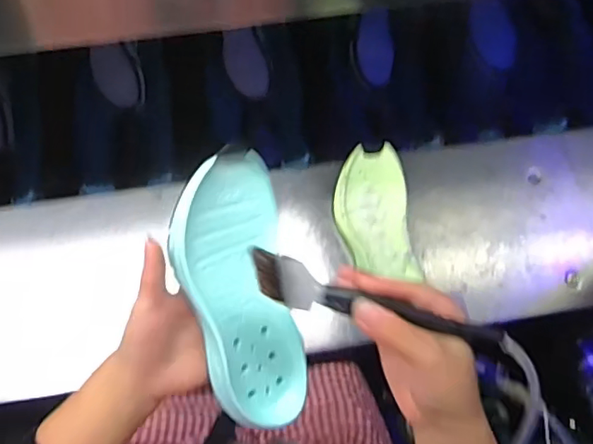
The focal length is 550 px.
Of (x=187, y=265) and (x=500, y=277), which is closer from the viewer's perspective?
(x=187, y=265)

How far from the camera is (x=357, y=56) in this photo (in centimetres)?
83.5

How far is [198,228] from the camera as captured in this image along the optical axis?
1.284 feet

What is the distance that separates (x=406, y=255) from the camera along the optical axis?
677 mm

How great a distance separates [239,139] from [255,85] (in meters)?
0.085

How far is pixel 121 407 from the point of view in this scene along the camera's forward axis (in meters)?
0.398

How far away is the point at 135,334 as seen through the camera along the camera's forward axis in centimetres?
38.8

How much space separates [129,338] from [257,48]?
1.780 ft

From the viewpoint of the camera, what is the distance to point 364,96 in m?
0.849

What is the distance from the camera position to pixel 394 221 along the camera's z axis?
70.6cm

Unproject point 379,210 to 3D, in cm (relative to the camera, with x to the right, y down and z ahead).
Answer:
(10.5, -1.5, 71.2)

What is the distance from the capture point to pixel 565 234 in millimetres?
742

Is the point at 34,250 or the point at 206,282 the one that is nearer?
the point at 206,282

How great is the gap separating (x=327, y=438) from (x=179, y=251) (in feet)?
1.133

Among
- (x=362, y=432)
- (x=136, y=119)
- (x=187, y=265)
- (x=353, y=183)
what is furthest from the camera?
(x=136, y=119)

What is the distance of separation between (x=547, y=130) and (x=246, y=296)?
25.08 inches

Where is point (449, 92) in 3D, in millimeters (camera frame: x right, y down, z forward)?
(234, -201, 867)

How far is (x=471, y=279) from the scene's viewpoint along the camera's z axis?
71.1cm

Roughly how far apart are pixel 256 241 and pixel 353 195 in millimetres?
303

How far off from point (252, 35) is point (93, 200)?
329 millimetres

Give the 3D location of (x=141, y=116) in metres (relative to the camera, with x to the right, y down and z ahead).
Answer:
(-0.232, -0.158, 0.812)

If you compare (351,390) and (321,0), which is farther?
(321,0)

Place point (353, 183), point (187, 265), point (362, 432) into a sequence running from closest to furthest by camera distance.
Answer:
point (187, 265)
point (362, 432)
point (353, 183)
